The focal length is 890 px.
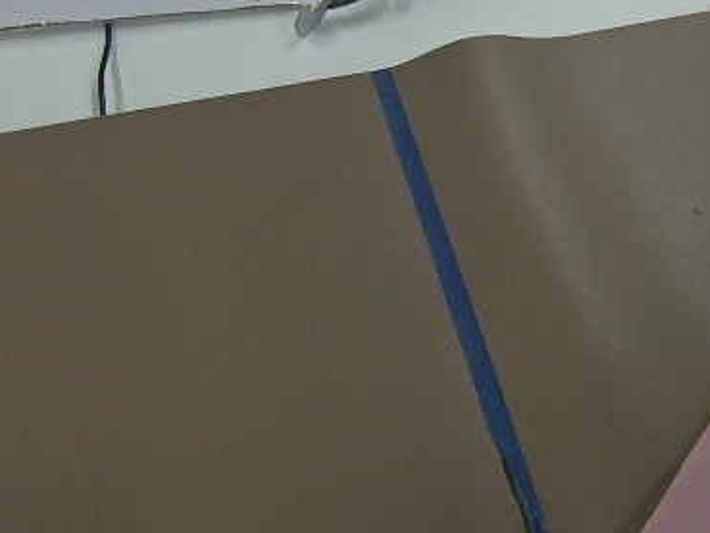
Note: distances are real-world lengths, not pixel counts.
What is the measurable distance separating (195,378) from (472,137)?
17.0 cm

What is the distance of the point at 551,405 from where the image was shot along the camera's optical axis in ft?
1.171

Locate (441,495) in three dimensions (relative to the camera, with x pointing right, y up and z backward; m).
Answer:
(0.033, -0.087, -0.340)

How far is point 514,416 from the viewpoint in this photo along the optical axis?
355 millimetres

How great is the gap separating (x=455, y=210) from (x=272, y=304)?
0.093 m

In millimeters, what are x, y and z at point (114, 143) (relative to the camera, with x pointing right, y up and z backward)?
(-111, 57, -424)

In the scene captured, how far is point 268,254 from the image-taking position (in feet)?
1.291

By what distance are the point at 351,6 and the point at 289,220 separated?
0.263m

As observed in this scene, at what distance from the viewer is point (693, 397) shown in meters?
0.359

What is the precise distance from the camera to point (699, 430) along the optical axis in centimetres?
35.2

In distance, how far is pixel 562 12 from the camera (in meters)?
0.611

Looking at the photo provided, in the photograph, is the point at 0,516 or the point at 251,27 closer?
the point at 0,516

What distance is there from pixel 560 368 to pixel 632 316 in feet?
0.135

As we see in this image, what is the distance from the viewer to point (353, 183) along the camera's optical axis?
1.351ft

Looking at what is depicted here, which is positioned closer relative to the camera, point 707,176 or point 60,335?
point 60,335

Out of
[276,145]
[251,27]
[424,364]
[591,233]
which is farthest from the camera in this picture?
[251,27]

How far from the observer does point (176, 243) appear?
397 millimetres

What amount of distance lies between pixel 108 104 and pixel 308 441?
1.003 feet

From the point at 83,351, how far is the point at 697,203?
27.8 cm

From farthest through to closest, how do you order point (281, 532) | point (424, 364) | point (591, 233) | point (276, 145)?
point (276, 145) → point (591, 233) → point (424, 364) → point (281, 532)

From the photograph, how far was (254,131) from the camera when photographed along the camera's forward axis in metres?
0.427

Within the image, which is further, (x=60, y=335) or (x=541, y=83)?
(x=541, y=83)

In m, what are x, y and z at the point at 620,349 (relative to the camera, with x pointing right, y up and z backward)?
(0.111, -0.035, -0.369)
